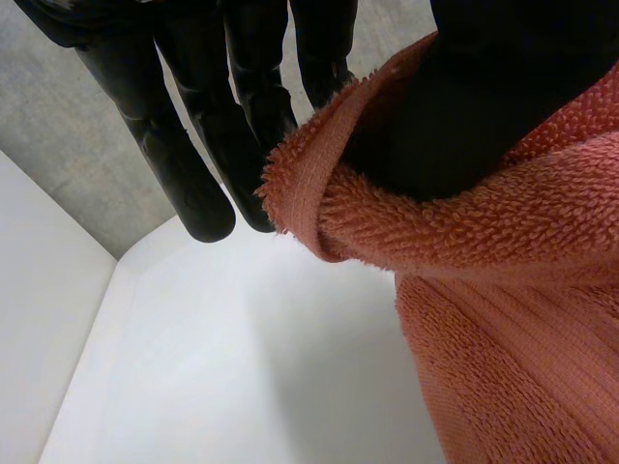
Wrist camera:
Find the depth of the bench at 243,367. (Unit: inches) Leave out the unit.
10.1
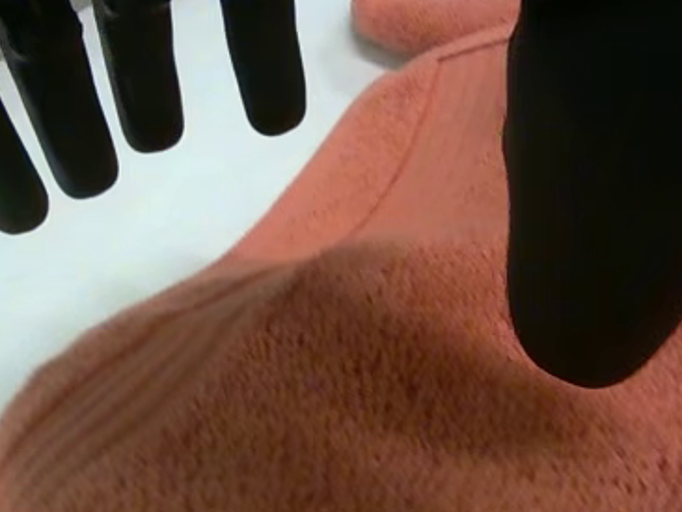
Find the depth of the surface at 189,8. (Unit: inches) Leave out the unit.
20.6
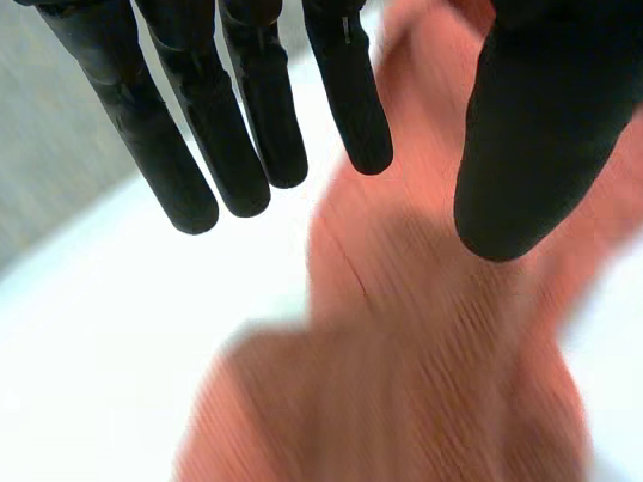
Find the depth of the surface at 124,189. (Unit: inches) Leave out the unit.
27.2
